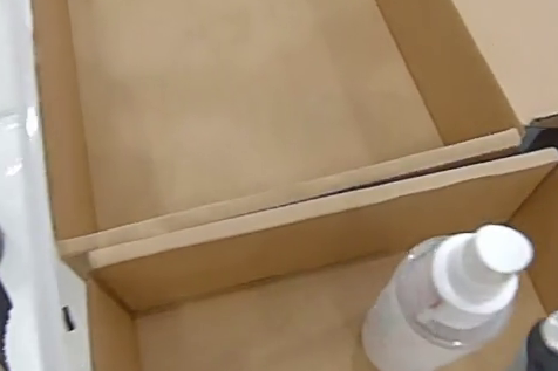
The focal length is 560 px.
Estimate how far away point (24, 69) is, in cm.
23.7
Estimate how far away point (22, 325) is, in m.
0.281
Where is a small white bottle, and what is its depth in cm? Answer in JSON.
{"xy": [448, 300], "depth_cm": 16.7}
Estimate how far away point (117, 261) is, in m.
0.225
